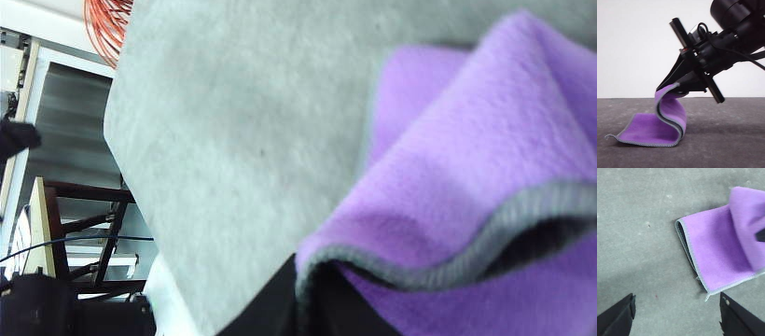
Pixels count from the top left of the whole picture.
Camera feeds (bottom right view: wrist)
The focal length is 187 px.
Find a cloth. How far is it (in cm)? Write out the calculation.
Position in the image: (721, 250)
Edges: (719, 207), (752, 278)
Apparent span = sqrt((752 - 719)^2 + (278 - 207)^2) = 78 px
Real span: about 13.2 cm
Depth = focal length * real span / apparent span = 187 * 13.2 / 78 = 31.6 cm
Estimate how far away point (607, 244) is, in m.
0.28
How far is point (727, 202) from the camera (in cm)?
36.0
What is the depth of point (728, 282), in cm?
29.1
